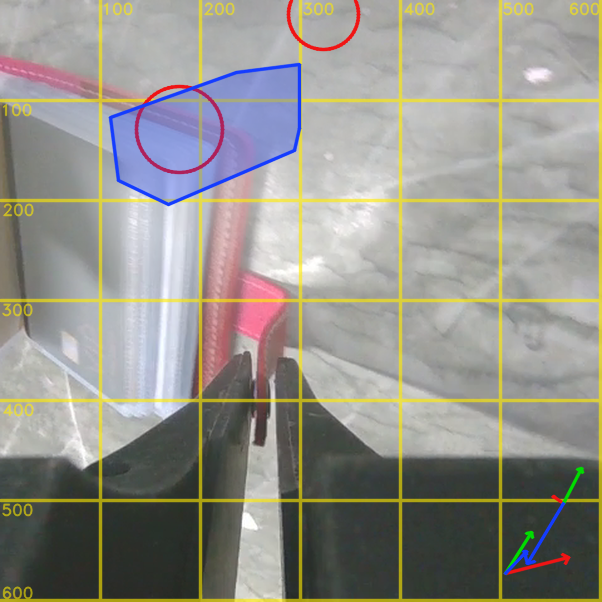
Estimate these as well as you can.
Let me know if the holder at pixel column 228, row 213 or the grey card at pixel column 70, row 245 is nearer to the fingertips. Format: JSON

{"value": "holder"}

